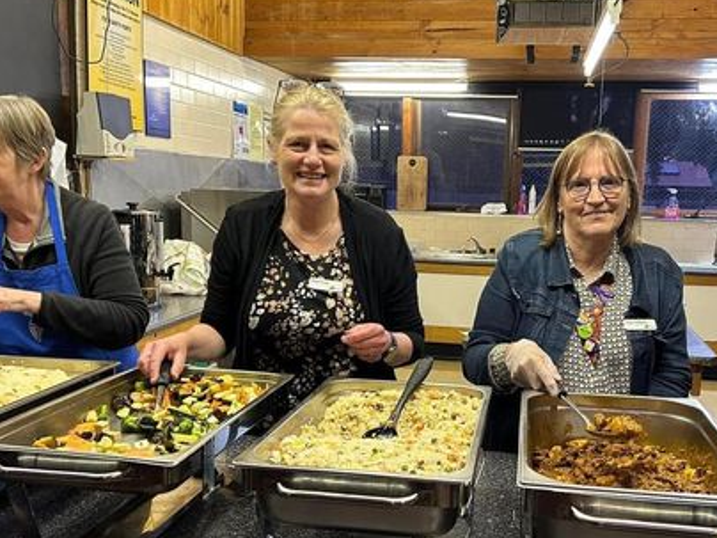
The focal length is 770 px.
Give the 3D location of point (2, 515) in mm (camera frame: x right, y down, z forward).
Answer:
(-618, 431, 1368)

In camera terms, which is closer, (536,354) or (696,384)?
(536,354)

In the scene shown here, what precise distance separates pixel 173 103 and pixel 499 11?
1922mm

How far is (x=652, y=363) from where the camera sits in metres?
1.74

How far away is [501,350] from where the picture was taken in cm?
159

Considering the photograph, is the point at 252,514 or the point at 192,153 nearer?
the point at 252,514

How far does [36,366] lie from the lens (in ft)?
5.45

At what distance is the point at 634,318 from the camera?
173 centimetres

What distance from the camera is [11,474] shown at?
1.09 meters

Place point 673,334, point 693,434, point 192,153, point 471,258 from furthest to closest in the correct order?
1. point 471,258
2. point 192,153
3. point 673,334
4. point 693,434

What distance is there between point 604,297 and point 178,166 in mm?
3397

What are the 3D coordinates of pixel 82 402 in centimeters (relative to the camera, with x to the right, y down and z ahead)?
(-49, 24, 141)

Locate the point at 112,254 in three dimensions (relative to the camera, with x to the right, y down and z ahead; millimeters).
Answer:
(-590, -32, 1914)

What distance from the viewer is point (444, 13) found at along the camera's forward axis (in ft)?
17.9

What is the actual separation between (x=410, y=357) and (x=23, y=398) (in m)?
0.82

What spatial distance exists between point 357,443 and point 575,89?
5.61 metres

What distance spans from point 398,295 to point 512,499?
0.64m

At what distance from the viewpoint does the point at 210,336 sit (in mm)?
1848

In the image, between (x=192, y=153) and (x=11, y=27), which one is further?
(x=192, y=153)

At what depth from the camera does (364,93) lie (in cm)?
679

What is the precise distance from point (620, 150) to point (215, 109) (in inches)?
153

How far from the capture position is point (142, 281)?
3.59 meters

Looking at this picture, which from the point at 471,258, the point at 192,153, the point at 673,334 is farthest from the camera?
the point at 471,258
